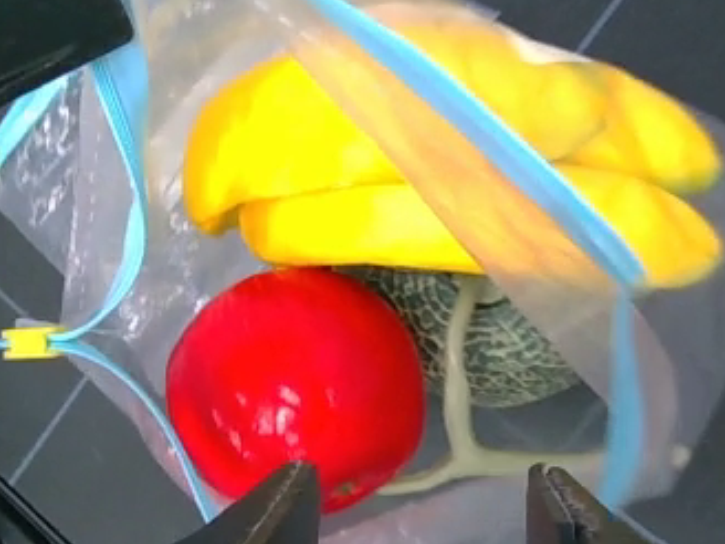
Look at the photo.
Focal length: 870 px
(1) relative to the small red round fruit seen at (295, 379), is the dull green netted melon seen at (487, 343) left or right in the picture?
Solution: right
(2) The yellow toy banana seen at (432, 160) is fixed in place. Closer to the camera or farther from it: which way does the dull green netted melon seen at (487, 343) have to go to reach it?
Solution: closer
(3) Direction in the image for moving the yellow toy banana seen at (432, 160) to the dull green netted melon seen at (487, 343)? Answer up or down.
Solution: down
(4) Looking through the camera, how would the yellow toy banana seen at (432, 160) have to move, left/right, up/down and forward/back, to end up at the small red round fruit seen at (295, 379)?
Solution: 3.7 cm to the left, 4.7 cm down, 4.4 cm forward
